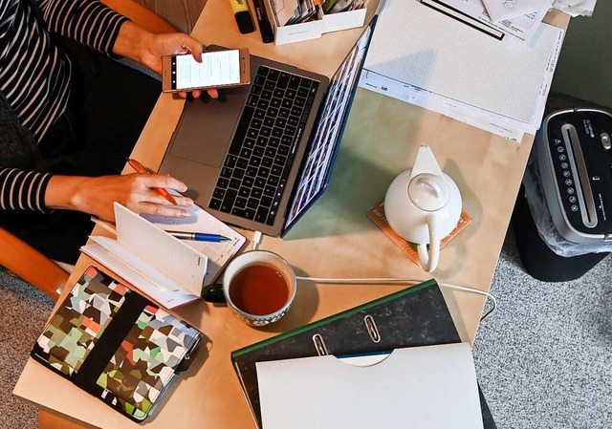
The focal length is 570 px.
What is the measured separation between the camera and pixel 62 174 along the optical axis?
3.64ft

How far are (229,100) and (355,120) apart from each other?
0.22m

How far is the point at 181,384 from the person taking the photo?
0.83 m

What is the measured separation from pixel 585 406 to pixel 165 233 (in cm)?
130

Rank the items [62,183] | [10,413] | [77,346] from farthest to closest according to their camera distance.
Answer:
[10,413]
[62,183]
[77,346]

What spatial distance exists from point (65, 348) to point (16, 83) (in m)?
0.51

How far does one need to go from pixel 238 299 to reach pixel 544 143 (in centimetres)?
91

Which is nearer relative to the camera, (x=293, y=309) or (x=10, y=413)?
(x=293, y=309)

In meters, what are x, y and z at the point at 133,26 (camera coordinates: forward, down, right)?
(1.09, -0.36, -0.33)

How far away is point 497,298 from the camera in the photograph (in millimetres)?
1611

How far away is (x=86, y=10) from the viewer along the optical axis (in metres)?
1.10

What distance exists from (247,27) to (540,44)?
546 mm

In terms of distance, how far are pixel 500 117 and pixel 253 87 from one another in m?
0.44

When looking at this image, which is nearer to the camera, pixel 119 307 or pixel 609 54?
pixel 119 307

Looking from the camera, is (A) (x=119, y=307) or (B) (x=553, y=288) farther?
(B) (x=553, y=288)

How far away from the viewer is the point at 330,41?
3.47 feet

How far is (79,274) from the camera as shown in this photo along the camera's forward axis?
89 centimetres

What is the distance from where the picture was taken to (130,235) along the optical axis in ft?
2.83

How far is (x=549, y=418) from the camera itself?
1.53 metres

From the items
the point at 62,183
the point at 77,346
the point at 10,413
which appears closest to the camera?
the point at 77,346

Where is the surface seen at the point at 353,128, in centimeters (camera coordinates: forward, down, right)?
(101, -15, 8)

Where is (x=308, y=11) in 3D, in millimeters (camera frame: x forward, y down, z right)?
(996, -352, 4)

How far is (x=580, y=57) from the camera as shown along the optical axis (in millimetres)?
1635
